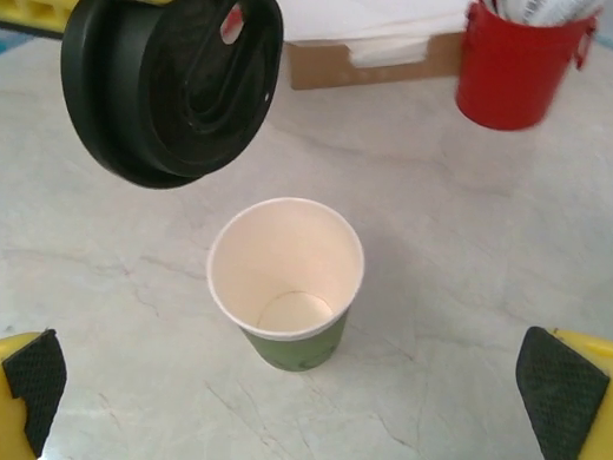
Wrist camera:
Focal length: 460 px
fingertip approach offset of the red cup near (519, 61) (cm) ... 33.3
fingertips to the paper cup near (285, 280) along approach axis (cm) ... 21.2
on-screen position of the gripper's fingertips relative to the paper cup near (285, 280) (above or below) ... below
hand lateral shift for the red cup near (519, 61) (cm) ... right 19.9
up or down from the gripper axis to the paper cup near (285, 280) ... down
